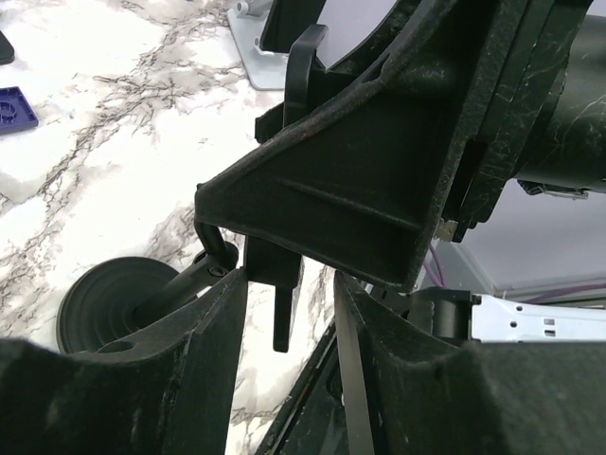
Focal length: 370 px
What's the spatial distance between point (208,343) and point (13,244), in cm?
28.0
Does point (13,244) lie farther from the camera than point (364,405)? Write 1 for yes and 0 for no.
1
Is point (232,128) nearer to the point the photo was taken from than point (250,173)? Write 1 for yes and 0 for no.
0
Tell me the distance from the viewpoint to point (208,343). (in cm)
9.0
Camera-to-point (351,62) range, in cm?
16.8
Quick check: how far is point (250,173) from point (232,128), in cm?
33.7
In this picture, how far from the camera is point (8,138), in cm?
29.6
